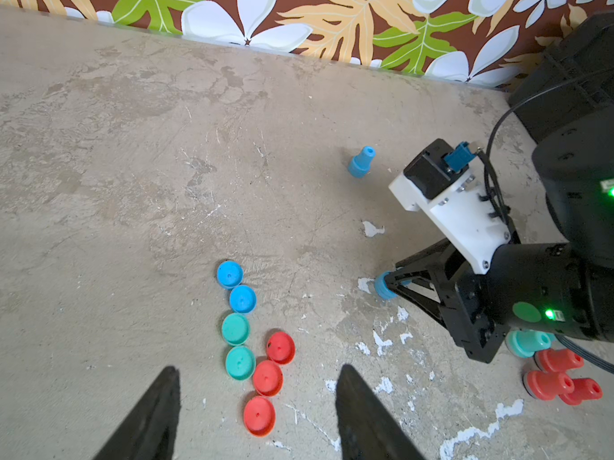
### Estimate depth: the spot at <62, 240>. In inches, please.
9.9 inches.

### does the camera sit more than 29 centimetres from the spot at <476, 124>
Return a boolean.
True

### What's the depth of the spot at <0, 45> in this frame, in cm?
Roughly 31.9 centimetres from the viewpoint.

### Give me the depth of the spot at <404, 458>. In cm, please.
Around 6.7 centimetres.

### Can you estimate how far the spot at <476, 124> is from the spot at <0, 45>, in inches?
About 29.8 inches.

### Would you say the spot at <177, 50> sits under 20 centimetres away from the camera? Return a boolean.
False

